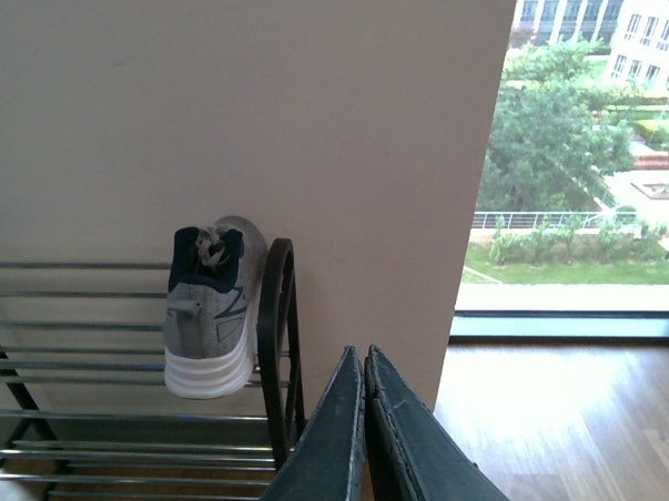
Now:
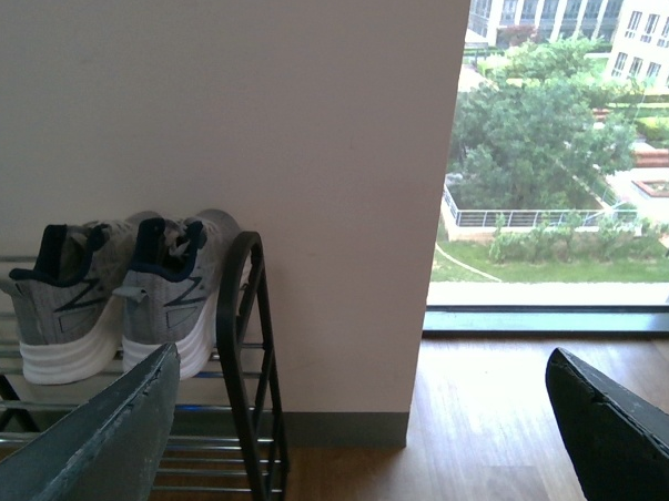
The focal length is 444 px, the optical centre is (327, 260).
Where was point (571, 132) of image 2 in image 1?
[571, 134]
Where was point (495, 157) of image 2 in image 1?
[494, 159]
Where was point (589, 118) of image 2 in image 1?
[588, 120]
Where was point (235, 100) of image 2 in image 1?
[235, 103]
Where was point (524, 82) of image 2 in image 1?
[524, 84]
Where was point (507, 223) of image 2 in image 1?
[507, 225]
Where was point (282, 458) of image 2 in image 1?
hidden
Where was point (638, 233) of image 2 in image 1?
[638, 235]
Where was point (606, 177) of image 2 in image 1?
[605, 179]
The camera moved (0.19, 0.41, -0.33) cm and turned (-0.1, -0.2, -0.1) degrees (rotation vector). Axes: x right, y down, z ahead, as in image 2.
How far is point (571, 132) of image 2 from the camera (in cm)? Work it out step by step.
Same point in image 1: (571, 134)
Lens distortion: small
Without the rotation = (571, 134) rotated by (0.1, 0.2, 0.1) degrees = (573, 133)
Shift in x = 573 − 571 = 2 px, too small to triangulate
Estimated depth ≈ 93.2 cm
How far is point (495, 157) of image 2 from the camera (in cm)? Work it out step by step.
Same point in image 1: (494, 159)
Lens distortion: small
Without the rotation = (494, 159) rotated by (0.1, 0.2, 0.1) degrees = (496, 158)
Shift in x = 496 − 495 = 1 px, too small to triangulate
Estimated depth ≈ 96.3 cm
